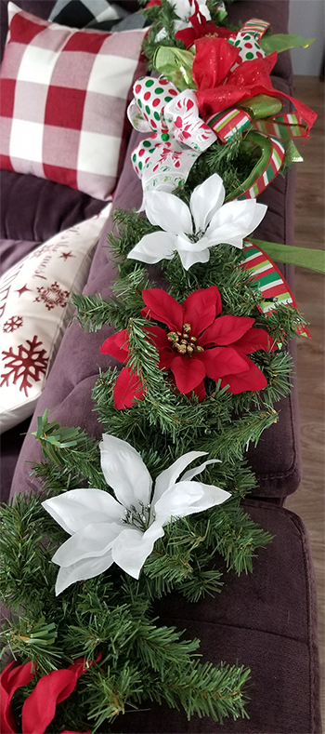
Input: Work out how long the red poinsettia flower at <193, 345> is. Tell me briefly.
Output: End to end, the red poinsettia flower at <193, 345> spans about 0.218 metres.
